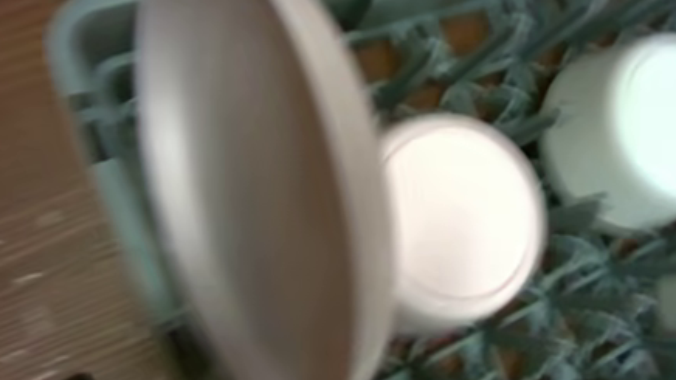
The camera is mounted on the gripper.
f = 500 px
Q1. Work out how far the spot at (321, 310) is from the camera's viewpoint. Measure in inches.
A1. 6.7 in.

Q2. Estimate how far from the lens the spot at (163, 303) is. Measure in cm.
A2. 18.9 cm.

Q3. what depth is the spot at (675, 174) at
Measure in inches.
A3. 10.6 in.

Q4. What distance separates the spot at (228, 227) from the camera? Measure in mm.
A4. 201 mm.

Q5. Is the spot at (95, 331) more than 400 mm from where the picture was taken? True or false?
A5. False.

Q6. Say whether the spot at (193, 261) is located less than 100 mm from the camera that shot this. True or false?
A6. False.

